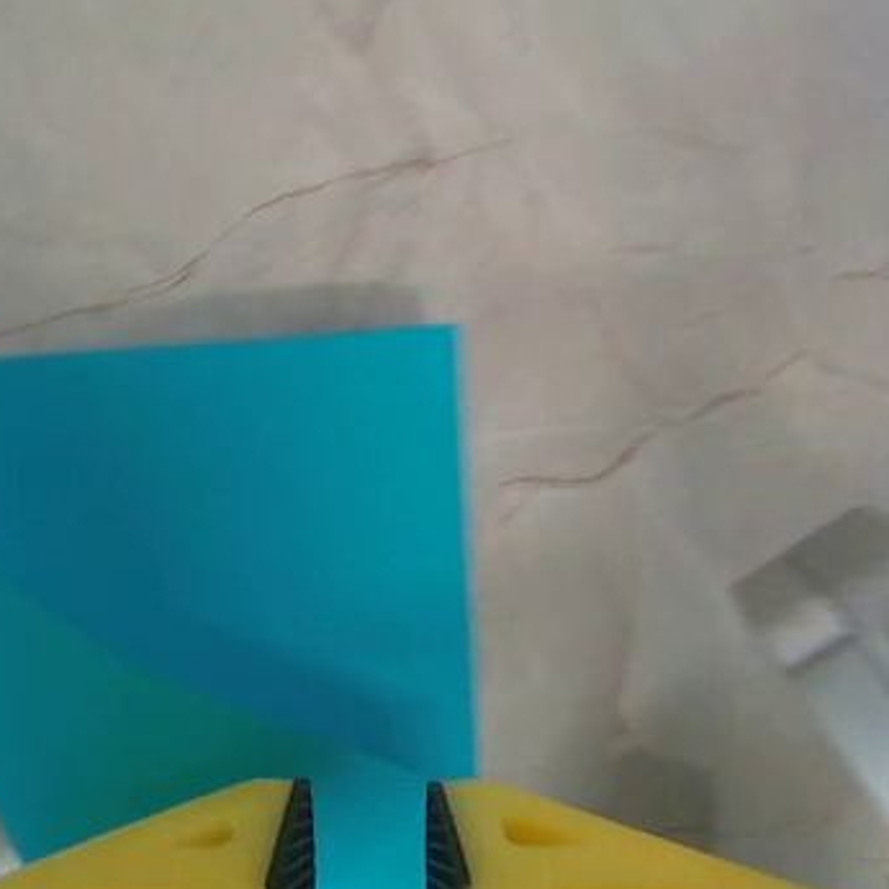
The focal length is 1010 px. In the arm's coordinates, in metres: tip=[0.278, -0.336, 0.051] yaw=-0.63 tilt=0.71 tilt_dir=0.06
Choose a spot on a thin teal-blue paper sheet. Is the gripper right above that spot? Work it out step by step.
Thin teal-blue paper sheet: pixel (160, 574)
Where the gripper would land: (219, 742)
Error right in the picture ≈ -0.008 m
Error up in the picture ≈ 0.021 m
Picture right, in the arm's axes = (cos(yaw), sin(yaw)) = (cos(-0.63), sin(-0.63)) = (0.808, -0.589)
Picture up, in the arm's axes = (-sin(yaw), cos(yaw)) = (0.589, 0.808)
Move = error right × picture right + error up × picture up = -0.008 × (0.808, -0.589) + 0.021 × (0.589, 0.808) = (0.006, 0.022) m
New position = tip + move = (0.278, -0.336) + (0.006, 0.022) = (0.284, -0.314) m
Distance to move = √(0.006² + 0.022²) = 0.023 m
Lined up (within 0.02 m)? 0.023 ≥ 0.02, so no
